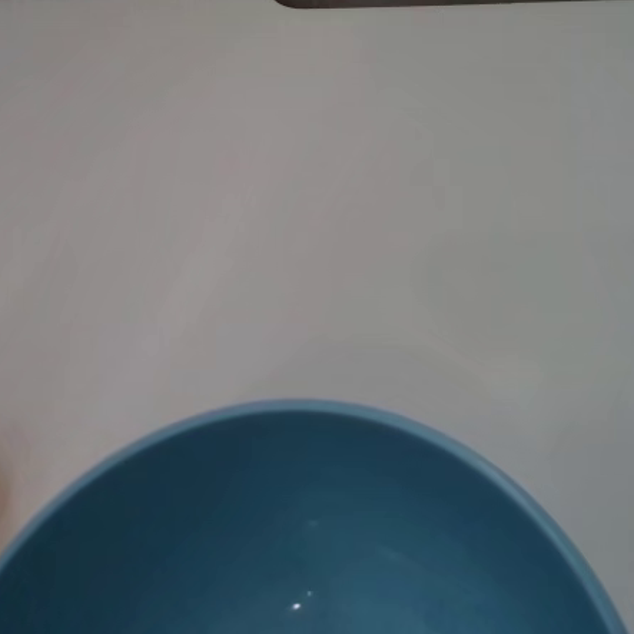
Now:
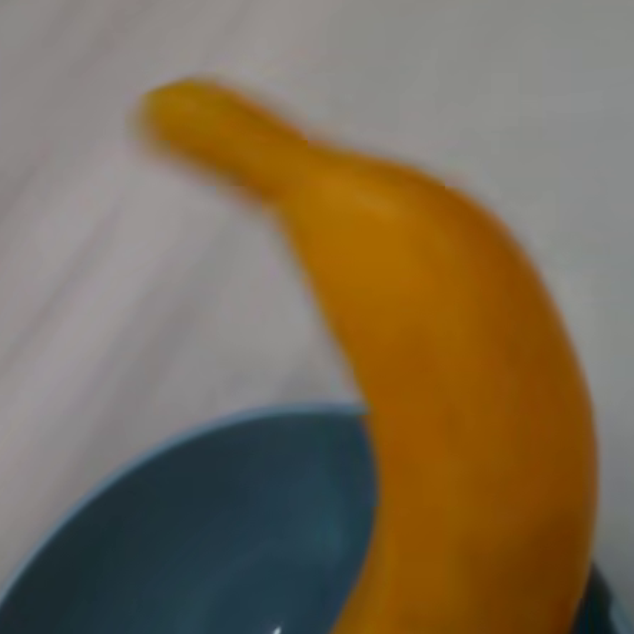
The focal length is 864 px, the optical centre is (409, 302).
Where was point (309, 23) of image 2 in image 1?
[238, 183]
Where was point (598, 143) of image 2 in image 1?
[463, 294]
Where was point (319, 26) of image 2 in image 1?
[246, 186]
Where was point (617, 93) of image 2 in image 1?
[481, 253]
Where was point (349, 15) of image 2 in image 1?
[272, 177]
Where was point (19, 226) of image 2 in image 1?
out of view
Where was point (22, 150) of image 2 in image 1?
out of view
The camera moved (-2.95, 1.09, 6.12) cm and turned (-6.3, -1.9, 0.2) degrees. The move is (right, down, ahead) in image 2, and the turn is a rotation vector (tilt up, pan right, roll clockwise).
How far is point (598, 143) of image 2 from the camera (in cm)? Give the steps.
Same point in image 1: (463, 294)
Lens distortion: small
Corrected for the turn = (463, 294) rotated by (6.3, 1.9, -0.2) degrees = (492, 198)
Parallax in x = 492 − 598 = -106 px
Pixels from centre = 492 − 409 = 83 px
Depth = (focal length × move right − pixels from centre × move ahead) ÷ parallax = (864 × (-2.95) − 83 × 6.12) ÷ (-106) = (-2548.8 − 507.96) ÷ (-106) = -3056.76 ÷ (-106) = 28.8 cm
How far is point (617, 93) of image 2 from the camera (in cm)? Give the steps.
Same point in image 1: (481, 253)
Lens distortion: small
Corrected for the turn = (481, 253) rotated by (6.3, 1.9, -0.2) degrees = (511, 156)
Parallax in x = 511 − 617 = -106 px
Pixels from centre = 511 − 409 = 102 px
Depth = (focal length × move right − pixels from centre × move ahead) ÷ parallax = (864 × (-2.95) − 102 × 6.12) ÷ (-106) = (-2548.8 − 624.24) ÷ (-106) = -3173.04 ÷ (-106) = 29.9 cm
